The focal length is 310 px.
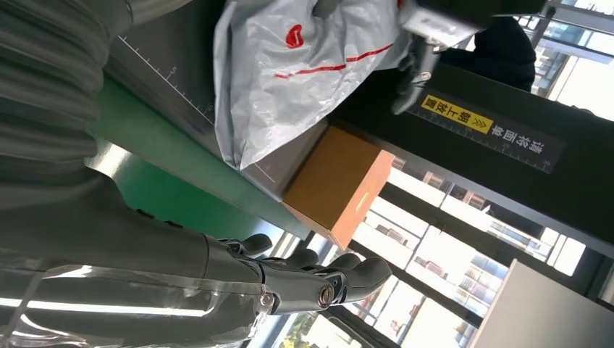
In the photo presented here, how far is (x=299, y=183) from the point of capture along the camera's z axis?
0.51 meters

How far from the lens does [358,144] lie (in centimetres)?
50.3

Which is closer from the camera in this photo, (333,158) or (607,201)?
(607,201)

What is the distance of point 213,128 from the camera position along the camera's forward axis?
11.17 inches

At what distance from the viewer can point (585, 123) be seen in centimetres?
38.3

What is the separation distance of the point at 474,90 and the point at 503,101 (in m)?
0.04

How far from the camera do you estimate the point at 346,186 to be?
50.3cm

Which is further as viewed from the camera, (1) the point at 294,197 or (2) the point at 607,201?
(1) the point at 294,197

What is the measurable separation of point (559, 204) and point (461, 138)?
0.14 meters

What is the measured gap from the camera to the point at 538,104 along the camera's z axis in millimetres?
407

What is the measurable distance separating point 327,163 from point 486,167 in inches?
8.87

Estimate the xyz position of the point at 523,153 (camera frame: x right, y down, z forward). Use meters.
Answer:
(0.279, -0.032, 0.395)

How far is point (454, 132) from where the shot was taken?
1.405 ft

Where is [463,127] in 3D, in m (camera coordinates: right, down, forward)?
(0.216, -0.070, 0.427)

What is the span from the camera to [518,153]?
39.7 cm

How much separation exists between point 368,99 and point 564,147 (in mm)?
257
